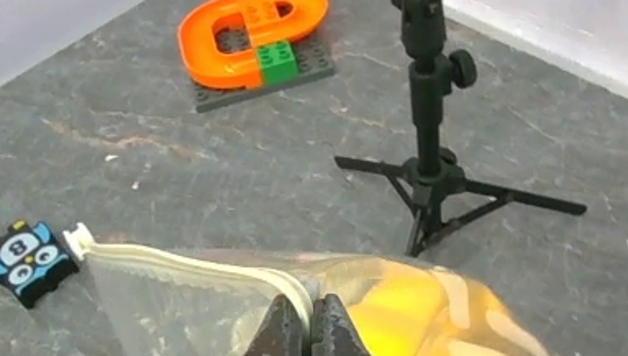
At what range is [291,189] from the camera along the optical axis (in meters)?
0.558

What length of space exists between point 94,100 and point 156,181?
0.456ft

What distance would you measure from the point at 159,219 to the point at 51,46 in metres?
0.355

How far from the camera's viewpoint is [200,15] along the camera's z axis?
0.693m

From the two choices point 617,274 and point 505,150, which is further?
point 505,150

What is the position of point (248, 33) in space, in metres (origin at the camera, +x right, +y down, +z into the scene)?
(-0.062, -0.135, 0.681)

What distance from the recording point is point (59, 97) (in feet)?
2.261

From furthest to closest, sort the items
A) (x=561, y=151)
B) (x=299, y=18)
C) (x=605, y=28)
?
1. (x=299, y=18)
2. (x=605, y=28)
3. (x=561, y=151)

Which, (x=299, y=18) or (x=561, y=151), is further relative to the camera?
(x=299, y=18)

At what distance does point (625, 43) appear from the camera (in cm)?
58.0

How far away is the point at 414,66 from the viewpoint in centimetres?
39.3

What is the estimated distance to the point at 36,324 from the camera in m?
0.506

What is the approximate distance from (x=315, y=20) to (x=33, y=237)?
1.013 ft

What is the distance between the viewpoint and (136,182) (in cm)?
59.1

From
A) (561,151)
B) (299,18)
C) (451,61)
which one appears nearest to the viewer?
(451,61)

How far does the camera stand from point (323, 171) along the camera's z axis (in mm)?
565

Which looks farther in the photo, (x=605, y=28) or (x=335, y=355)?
(x=605, y=28)

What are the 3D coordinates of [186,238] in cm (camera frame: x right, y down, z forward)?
(-9.8, 4.7, 54.1)

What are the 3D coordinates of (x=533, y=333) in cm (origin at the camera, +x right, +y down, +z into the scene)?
(13.9, 9.8, 44.1)

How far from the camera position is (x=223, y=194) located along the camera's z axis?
1.855 feet

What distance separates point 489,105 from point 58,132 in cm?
38.4

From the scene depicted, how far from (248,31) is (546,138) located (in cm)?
29.5

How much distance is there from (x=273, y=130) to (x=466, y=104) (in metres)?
0.164
